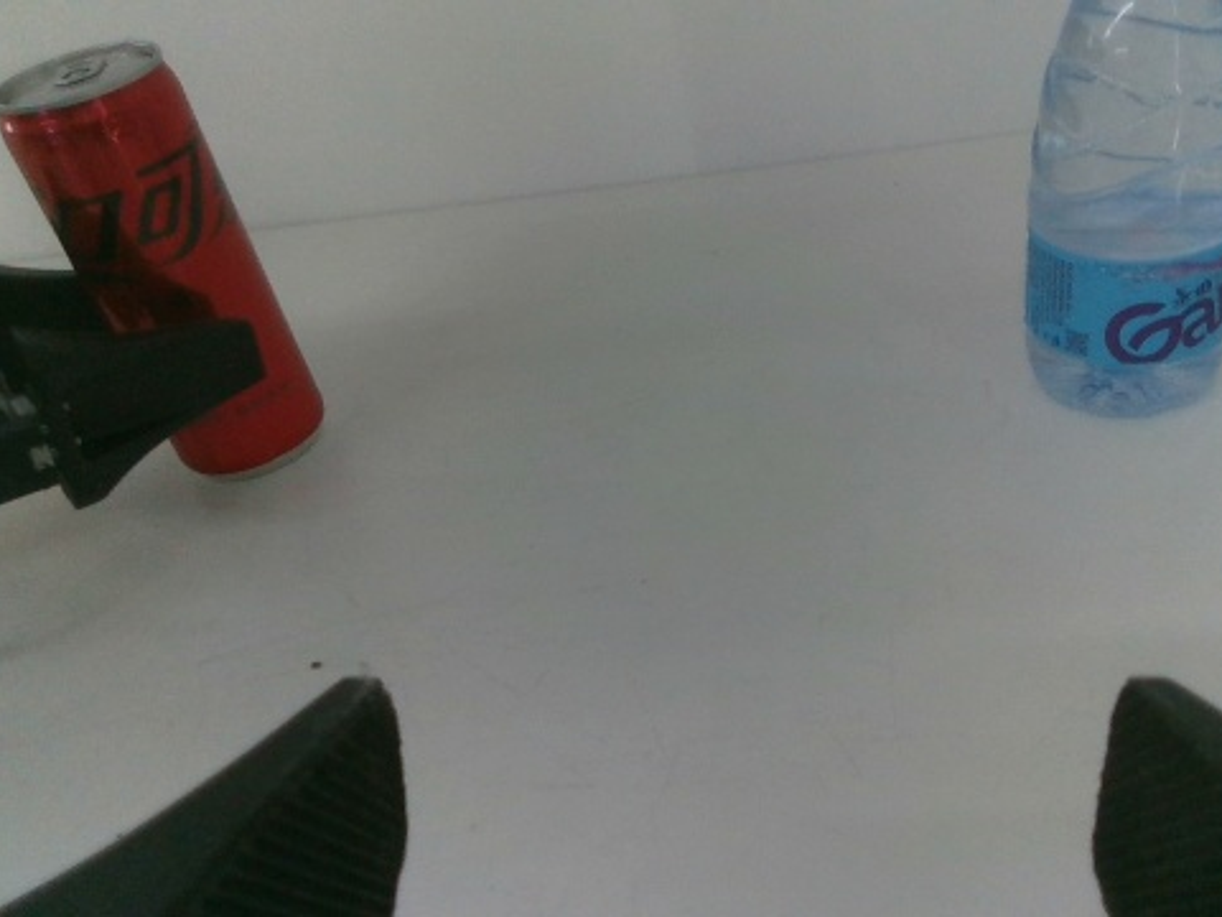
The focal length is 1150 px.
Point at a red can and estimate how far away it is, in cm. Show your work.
Pixel: (98, 126)
Opposite edges: (66, 55), (255, 473)
Span in the image = √((255 − 66)² + (473 − 55)²) = 459 px
Real span ≈ 15.4 cm
Distance from the camera = focal length × real span / span in the image = 1150 × 15.4 / 459 = 38.6 cm
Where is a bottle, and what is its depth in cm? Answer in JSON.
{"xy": [1139, 154], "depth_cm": 33.6}
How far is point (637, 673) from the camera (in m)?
0.333
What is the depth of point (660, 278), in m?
0.520
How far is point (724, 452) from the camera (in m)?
0.411
